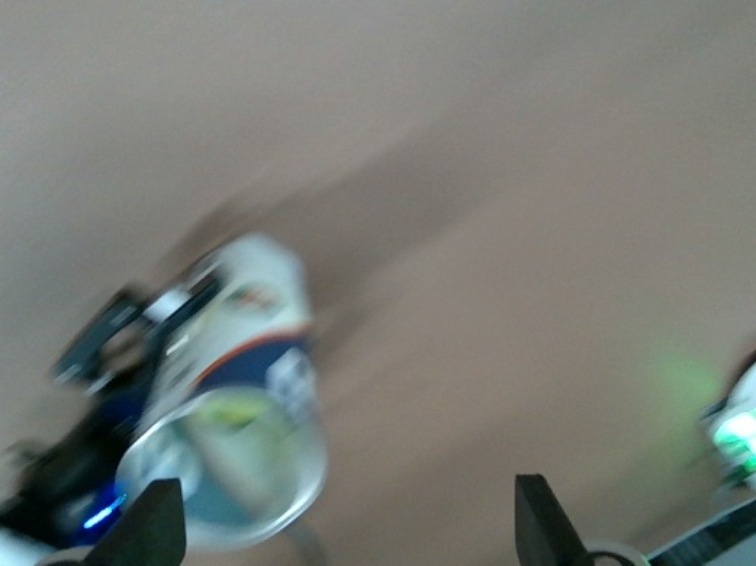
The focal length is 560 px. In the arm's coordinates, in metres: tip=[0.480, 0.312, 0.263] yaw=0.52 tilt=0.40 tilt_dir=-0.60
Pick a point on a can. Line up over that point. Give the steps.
Can: pixel (237, 366)
Going straight down, the gripper lands at: (298, 195)
Error right in the image ~ -0.042 m
Error up in the image ~ -0.038 m
Image right, in the arm's axes = (cos(yaw), sin(yaw)) = (cos(0.52), sin(0.52)) = (0.868, 0.497)
Image up, in the arm's axes = (-sin(yaw), cos(yaw)) = (-0.497, 0.868)
Move = error right * image right + error up * image up = -0.042 * (0.868, 0.497) + (-0.038) * (-0.497, 0.868) = (-0.018, -0.054) m
Target = tip + move = (0.480, 0.312) + (-0.018, -0.054) = (0.462, 0.258) m
Length of the move = sqrt((-0.018)**2 + (-0.054)**2) = 0.057 m
Lined up to begin with (within 0.02 m)? 0.057 >= 0.02, so no
